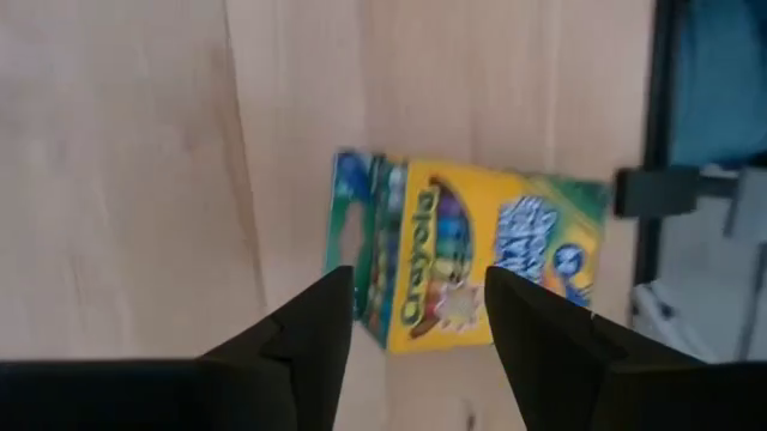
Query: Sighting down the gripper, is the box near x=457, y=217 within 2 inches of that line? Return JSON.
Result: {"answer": true}
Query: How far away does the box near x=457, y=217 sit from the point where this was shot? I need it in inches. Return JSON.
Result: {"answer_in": 5.6}
